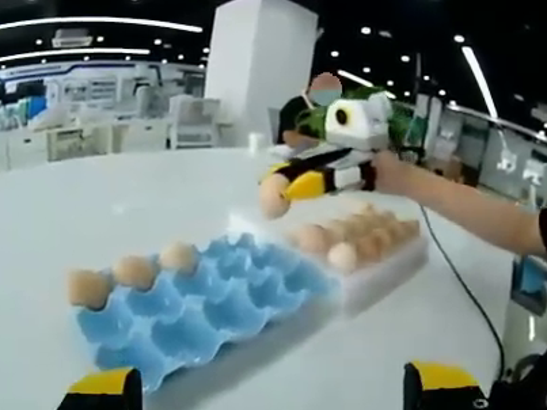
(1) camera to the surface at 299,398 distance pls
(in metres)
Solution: 0.185 metres
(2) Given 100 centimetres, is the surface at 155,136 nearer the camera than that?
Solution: No
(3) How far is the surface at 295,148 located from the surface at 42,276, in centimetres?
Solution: 103.7 centimetres
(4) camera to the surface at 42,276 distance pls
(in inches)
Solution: 10.2 inches
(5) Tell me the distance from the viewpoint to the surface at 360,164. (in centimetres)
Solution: 34.4 centimetres
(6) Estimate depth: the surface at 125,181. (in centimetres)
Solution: 64.1 centimetres
